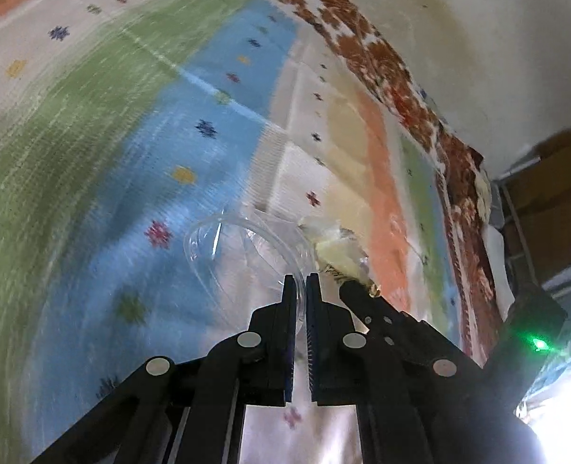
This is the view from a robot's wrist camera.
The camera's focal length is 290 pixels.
**What's the depth of the spot at (114, 204) in this frame? Answer in meters. Format: JSON**
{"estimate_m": 0.182}

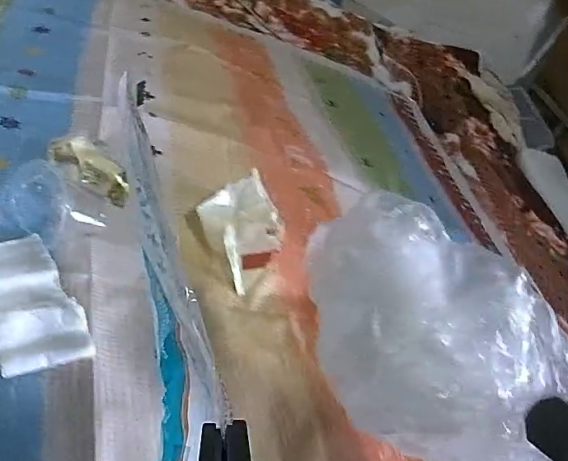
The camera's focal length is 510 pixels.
**What's the depth of the spot at (485, 79) in this frame? Answer in meters. Format: JSON**
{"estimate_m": 1.339}

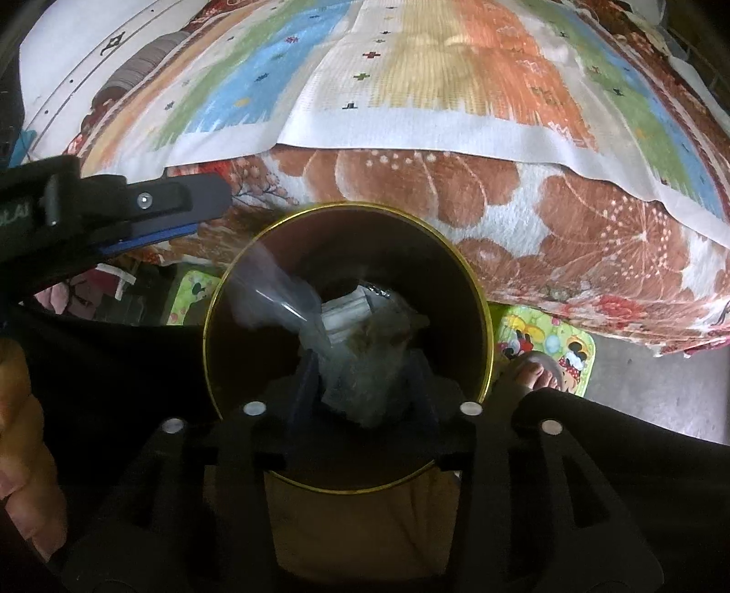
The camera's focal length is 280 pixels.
**What's the depth of the spot at (185, 99) in this frame? Answer in meters. Format: JSON**
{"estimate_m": 0.290}

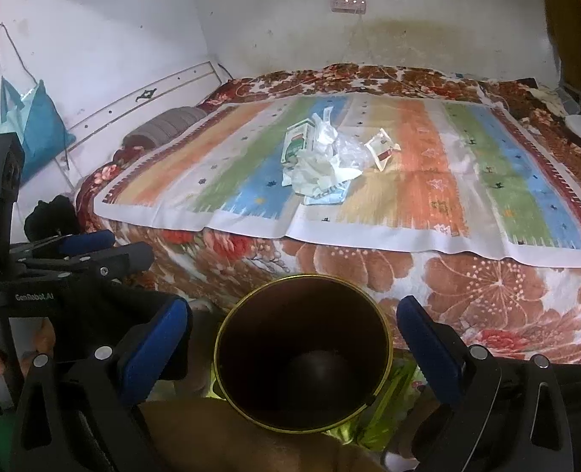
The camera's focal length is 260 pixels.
**What's the depth of the spot at (415, 67) in this frame? Answer in meters. Format: JSON**
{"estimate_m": 1.043}

